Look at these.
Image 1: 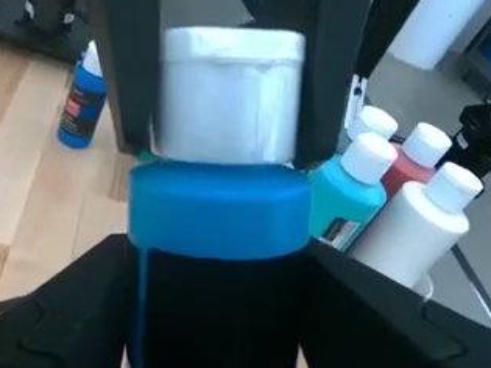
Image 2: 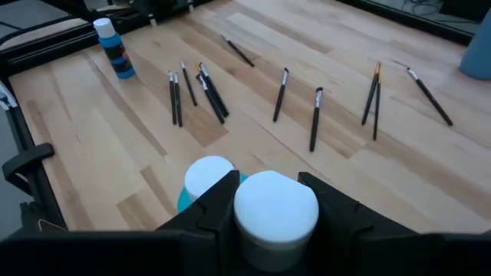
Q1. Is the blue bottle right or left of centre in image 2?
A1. left

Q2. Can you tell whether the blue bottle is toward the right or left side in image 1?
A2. right

